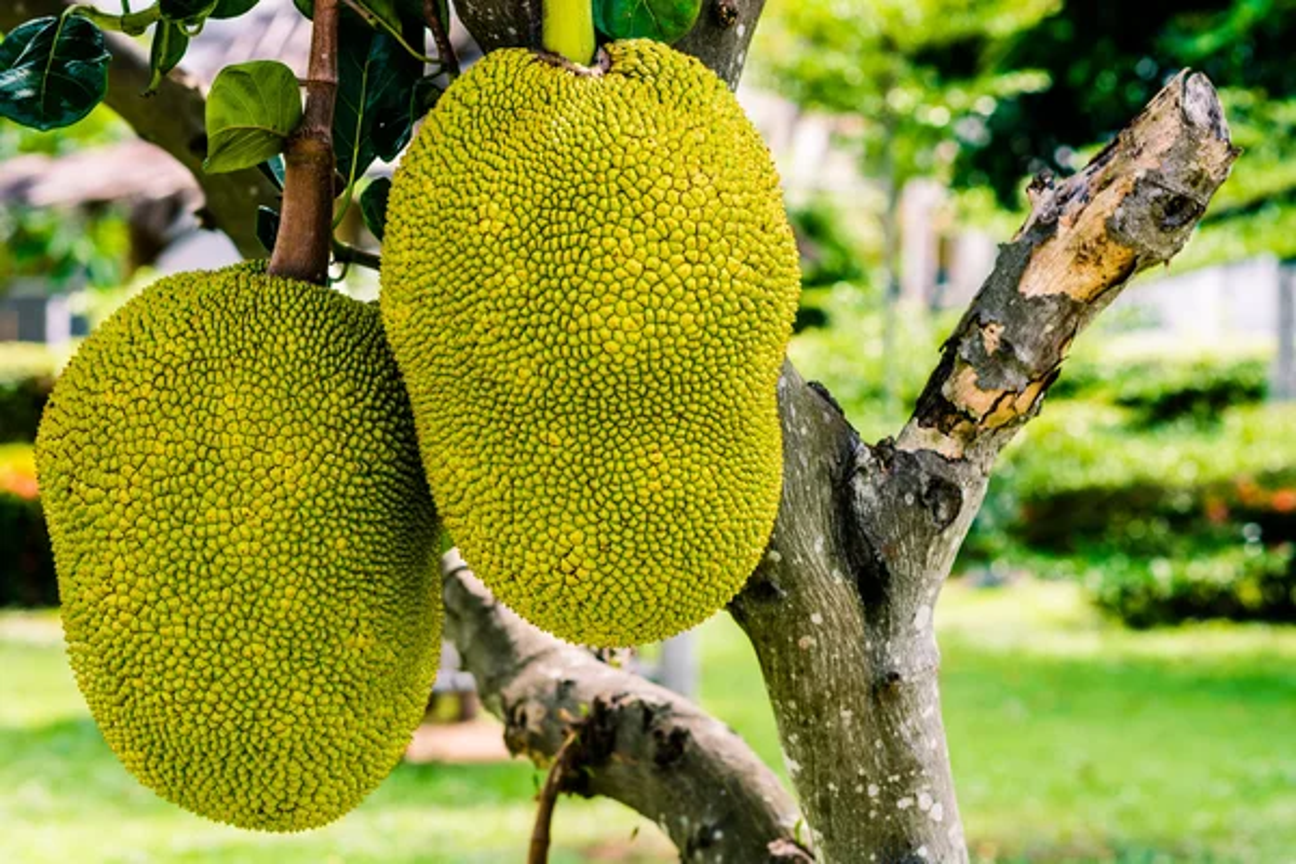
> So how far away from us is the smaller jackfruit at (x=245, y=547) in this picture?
The depth is 1.43 m.
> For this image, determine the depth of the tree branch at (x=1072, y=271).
Maybe 1.64 m.
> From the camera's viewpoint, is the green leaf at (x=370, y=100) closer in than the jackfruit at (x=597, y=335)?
no
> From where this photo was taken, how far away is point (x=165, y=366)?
It's 1.46 m away.
